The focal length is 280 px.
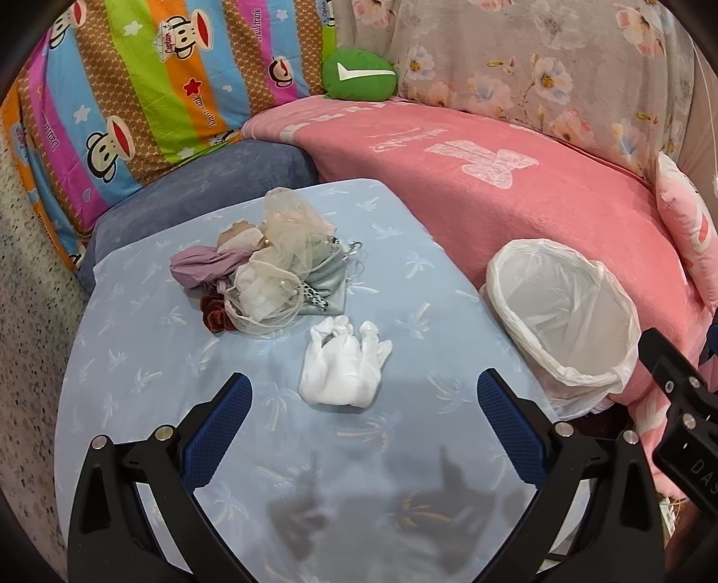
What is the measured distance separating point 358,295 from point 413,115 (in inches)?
31.45

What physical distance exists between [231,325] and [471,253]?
0.434 m

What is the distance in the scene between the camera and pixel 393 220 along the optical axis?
0.437 m

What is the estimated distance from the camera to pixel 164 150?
2.247 feet

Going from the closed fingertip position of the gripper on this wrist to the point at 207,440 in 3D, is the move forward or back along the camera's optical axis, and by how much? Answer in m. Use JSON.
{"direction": "back", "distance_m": 0.062}

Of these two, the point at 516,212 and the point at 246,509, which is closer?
the point at 246,509

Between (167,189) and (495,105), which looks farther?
(495,105)

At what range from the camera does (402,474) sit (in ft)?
0.636

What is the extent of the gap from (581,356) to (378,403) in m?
0.387

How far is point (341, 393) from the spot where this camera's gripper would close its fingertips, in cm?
10.4

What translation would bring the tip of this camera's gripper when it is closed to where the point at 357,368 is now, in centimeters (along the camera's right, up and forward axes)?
(-0.6, -3.2, 11.0)

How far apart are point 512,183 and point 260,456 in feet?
1.905

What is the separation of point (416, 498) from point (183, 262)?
33.4 centimetres

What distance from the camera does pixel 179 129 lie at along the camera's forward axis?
68.0cm

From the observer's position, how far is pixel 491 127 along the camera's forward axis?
0.741m

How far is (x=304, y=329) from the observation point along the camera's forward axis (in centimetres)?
29.9

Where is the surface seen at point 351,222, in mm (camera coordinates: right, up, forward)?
(-22, 116, 438)

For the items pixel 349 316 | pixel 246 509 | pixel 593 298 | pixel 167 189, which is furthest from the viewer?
pixel 167 189

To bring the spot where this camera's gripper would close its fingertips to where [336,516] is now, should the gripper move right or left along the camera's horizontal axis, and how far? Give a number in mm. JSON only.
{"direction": "left", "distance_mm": 23}

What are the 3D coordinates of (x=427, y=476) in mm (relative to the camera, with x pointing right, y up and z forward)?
(53, -154, 191)

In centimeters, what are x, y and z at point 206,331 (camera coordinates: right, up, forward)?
(-19.6, -4.7, 29.9)

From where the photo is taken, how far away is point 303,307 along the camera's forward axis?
30.8cm

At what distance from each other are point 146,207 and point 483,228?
852mm

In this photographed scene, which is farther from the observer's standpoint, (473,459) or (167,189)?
(167,189)

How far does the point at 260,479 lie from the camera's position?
187 millimetres

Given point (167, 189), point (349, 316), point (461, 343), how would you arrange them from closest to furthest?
point (461, 343), point (349, 316), point (167, 189)

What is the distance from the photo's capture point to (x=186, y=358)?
272 mm
